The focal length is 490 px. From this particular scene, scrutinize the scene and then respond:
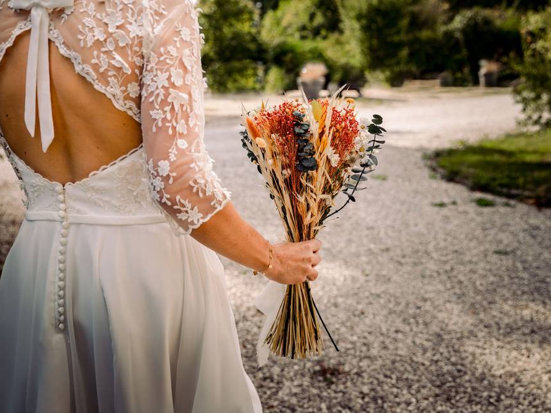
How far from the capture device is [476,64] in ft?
83.0

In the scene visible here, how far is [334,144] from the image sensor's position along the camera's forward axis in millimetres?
1656

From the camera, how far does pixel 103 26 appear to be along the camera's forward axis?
1232mm

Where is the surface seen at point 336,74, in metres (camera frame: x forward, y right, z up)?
(22.24, 2.79, 6.01)

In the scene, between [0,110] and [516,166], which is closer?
[0,110]

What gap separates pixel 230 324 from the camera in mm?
1590

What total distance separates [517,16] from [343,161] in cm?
2530

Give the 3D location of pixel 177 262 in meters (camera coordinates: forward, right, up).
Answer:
(1.48, -0.29, -0.17)

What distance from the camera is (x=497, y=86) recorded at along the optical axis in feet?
80.8

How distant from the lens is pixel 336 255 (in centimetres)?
530

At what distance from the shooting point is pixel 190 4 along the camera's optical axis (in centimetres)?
125

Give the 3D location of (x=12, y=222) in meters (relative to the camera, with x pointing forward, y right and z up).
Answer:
(5.91, -3.17, -0.19)

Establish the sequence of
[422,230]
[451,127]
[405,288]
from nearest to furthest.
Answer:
[405,288] → [422,230] → [451,127]

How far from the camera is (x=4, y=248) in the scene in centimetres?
503

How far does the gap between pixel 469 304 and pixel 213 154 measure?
7.00 metres

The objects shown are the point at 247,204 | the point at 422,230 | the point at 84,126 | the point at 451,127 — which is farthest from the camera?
the point at 451,127

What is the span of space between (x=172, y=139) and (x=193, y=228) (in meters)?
0.23

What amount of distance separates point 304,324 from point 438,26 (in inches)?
1020

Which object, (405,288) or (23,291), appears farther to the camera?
(405,288)

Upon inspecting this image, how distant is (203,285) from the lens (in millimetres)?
1525

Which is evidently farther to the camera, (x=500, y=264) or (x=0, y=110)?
(x=500, y=264)

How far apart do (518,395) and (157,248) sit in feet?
8.40

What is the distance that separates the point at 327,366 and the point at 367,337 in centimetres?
54
